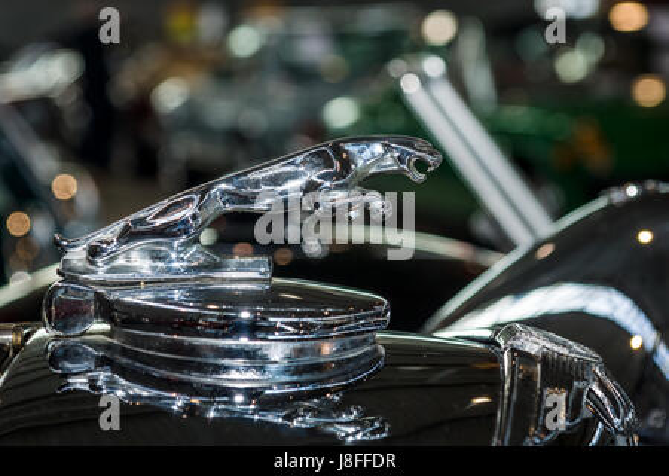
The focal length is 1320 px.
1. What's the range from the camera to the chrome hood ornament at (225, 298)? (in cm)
62.2
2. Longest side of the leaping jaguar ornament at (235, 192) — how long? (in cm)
19.0
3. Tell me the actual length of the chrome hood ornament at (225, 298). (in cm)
20.3
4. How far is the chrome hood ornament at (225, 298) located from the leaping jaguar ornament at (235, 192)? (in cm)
5.7
